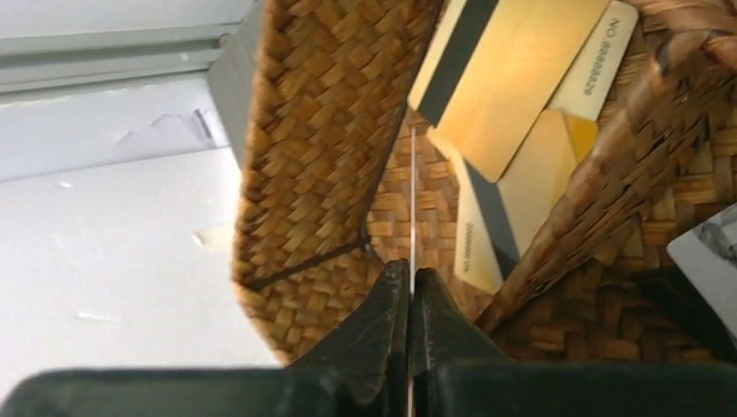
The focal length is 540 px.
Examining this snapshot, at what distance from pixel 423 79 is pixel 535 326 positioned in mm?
111

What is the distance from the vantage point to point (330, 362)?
0.08 metres

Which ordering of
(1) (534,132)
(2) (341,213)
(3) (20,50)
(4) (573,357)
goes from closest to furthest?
1. (4) (573,357)
2. (1) (534,132)
3. (2) (341,213)
4. (3) (20,50)

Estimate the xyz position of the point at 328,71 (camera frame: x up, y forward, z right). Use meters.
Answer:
(0.048, 0.194, -0.014)

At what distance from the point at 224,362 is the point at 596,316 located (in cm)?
30.3

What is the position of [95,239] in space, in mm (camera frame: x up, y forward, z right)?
(-21, 375, -179)

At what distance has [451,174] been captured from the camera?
22.9 cm

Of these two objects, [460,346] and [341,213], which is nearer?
[460,346]

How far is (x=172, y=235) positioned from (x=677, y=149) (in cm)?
34.8

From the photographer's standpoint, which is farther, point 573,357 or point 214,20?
point 214,20

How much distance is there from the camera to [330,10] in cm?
17.4

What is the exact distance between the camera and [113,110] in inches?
15.81

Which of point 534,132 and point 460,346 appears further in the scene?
point 534,132

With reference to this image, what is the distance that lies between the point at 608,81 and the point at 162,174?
333mm

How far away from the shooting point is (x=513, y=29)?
17.9 centimetres

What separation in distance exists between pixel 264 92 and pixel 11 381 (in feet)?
0.89

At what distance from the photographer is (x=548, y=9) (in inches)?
6.63

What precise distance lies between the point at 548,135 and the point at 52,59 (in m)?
0.32

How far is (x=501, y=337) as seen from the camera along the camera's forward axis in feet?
0.47

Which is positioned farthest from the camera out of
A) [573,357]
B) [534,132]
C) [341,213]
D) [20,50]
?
[20,50]

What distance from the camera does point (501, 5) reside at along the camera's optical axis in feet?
0.59

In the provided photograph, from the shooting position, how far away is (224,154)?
434 millimetres

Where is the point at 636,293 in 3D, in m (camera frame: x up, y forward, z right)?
(-0.028, 0.170, 0.090)
